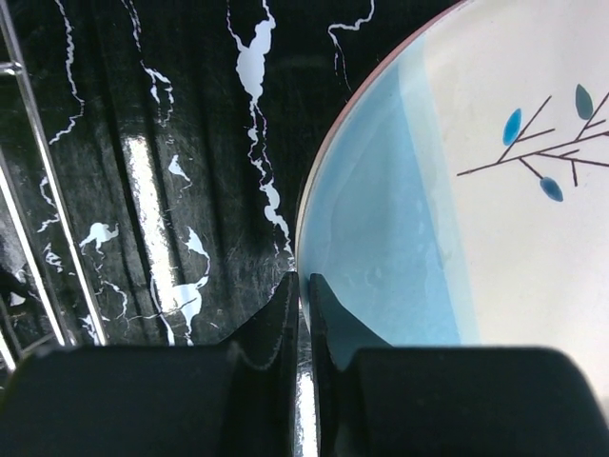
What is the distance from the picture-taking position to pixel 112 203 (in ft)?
0.522

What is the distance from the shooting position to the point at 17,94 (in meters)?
0.142

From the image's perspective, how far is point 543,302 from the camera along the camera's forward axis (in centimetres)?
17.1

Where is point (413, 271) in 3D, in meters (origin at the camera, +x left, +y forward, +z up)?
(-0.046, 0.165, -0.017)

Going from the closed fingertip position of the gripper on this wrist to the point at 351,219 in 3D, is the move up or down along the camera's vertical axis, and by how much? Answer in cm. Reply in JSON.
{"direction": "up", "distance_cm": 2.5}

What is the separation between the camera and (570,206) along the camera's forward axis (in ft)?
0.508

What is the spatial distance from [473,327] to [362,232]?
7.4 centimetres

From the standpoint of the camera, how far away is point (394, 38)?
5.53 inches

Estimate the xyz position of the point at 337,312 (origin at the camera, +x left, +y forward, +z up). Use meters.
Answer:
(-0.008, 0.099, -0.021)

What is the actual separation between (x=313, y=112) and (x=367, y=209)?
4.5cm

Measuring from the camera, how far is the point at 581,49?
135 mm

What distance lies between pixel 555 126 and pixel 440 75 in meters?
0.051

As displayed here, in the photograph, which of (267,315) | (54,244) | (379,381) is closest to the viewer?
(379,381)

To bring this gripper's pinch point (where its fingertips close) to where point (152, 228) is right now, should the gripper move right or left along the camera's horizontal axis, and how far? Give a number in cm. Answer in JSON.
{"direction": "left", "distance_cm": 6.7}

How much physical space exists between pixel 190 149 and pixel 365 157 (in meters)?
0.071

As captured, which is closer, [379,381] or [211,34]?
[379,381]

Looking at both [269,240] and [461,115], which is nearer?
[461,115]

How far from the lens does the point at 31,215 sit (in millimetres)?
159

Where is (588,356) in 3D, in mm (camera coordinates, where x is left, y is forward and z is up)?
(-135, 177, -60)

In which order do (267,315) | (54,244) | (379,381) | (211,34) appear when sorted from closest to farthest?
(379,381) < (267,315) < (211,34) < (54,244)

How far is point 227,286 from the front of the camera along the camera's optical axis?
0.175 m

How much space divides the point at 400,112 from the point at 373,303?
8.2cm

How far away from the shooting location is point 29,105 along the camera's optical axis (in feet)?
0.472

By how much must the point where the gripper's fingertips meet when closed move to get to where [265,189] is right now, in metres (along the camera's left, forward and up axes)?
(0.016, 0.010, 0.038)

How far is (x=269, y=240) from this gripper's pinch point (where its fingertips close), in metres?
0.029

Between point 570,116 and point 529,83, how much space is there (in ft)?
0.073

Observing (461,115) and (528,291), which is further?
(528,291)
